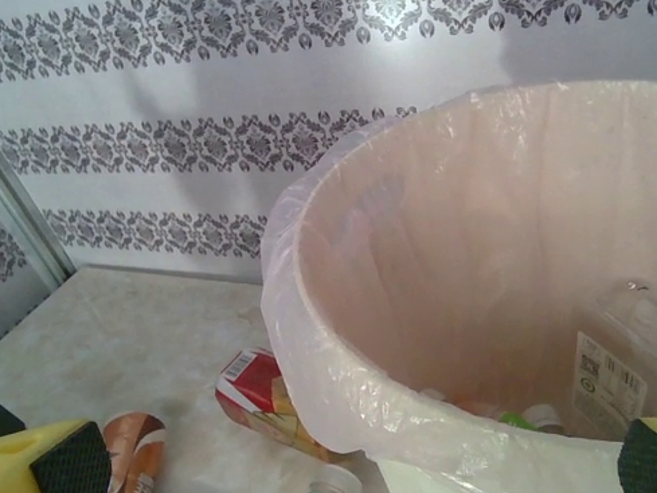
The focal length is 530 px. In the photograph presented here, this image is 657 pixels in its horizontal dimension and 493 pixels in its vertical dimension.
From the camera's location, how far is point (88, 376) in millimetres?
666

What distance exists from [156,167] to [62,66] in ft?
0.510

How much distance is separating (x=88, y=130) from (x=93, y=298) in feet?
0.824

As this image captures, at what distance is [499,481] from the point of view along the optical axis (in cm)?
15.9

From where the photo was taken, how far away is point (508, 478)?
0.512 feet

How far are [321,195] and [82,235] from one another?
2.220 feet

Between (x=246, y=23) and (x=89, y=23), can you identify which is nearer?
(x=246, y=23)

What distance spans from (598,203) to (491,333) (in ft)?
0.424

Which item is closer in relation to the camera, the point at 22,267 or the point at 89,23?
the point at 89,23

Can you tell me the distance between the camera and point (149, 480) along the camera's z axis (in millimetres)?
489

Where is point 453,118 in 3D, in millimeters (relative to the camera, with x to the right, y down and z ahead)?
(81, -83, 338)

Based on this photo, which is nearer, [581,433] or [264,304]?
[264,304]

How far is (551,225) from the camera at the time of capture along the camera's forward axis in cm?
37.3

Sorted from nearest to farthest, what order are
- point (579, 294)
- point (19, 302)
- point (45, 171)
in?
point (579, 294) → point (45, 171) → point (19, 302)

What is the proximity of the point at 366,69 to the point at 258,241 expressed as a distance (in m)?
0.288

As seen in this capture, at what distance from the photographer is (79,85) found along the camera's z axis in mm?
654

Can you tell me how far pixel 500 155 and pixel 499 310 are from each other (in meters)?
0.125

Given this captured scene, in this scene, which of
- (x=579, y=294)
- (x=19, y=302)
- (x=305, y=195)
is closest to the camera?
(x=305, y=195)

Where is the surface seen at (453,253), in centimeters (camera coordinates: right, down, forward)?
(9.2, 0.5, 38.4)

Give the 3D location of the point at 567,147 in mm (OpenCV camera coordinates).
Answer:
(158, -66, 339)

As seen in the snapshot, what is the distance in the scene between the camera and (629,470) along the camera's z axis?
0.291 ft

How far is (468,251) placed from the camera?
38.8 cm

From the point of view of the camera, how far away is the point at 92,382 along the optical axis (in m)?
0.655
